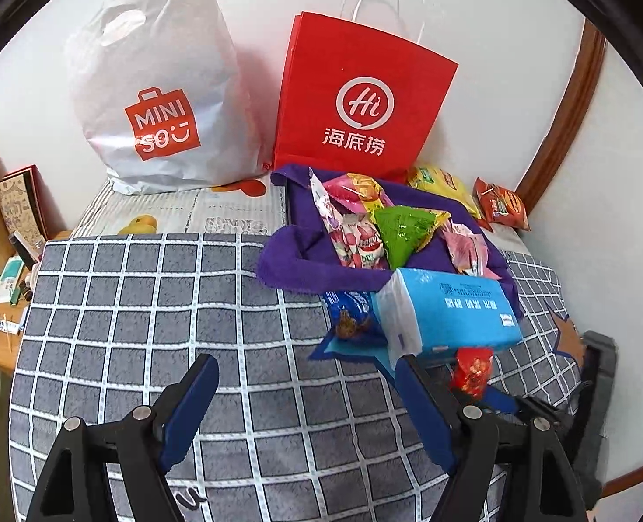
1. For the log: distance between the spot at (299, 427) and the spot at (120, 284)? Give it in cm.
Approximately 21.8 centimeters
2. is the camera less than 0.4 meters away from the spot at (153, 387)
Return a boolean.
True
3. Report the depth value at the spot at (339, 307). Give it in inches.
Approximately 9.9 inches
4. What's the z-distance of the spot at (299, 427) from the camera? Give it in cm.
Approximately 17.8 centimeters
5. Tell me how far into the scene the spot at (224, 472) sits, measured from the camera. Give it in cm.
Approximately 13.8 centimeters
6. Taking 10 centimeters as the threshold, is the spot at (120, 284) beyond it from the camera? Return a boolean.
True
